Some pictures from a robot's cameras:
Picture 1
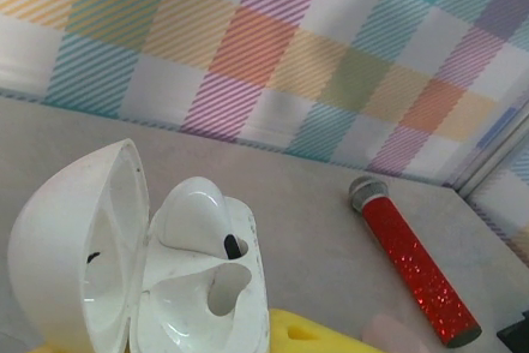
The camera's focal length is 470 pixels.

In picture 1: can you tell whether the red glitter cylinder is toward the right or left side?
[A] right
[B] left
[A]
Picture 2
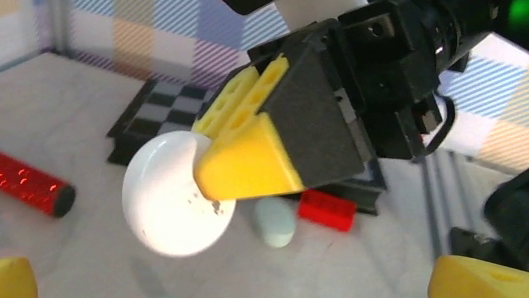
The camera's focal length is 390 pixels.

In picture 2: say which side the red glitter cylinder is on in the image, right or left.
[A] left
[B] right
[A]
